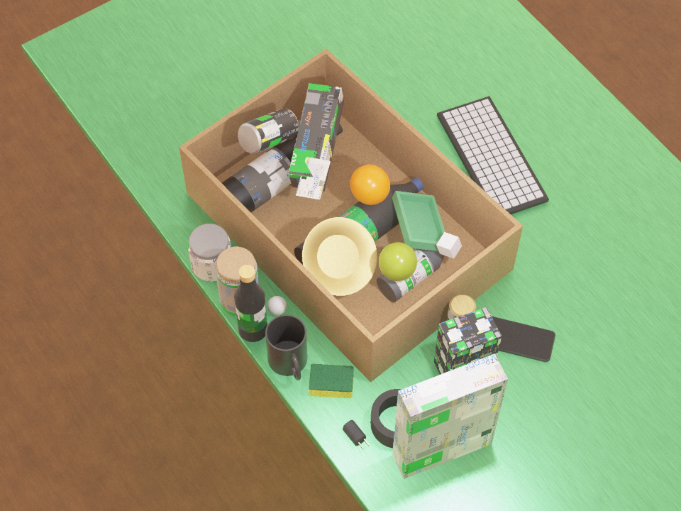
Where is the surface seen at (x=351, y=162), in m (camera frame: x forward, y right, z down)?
(2.967, 0.024, -0.205)

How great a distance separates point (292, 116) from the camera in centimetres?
281.6

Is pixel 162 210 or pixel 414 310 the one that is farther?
pixel 162 210

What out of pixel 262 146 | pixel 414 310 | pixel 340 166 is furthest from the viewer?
pixel 340 166

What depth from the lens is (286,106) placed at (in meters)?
2.948

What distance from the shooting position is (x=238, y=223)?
108.83 inches

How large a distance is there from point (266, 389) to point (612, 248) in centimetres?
119.2

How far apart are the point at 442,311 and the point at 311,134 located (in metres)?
0.467

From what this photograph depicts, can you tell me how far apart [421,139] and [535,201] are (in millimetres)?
299

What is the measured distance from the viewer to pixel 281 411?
3.644 m

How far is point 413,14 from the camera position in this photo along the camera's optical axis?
3.192 meters

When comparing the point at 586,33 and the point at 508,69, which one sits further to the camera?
the point at 586,33

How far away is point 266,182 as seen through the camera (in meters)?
2.846

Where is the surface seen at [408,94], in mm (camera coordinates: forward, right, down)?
(3068, 155, -365)

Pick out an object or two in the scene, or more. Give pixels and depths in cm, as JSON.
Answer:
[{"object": "sponge", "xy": [331, 380], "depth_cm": 265.6}, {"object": "box", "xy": [466, 340], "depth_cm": 255.9}]

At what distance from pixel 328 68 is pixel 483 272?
1.928 ft

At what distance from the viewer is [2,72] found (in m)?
4.245

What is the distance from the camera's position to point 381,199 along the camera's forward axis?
2.766 m
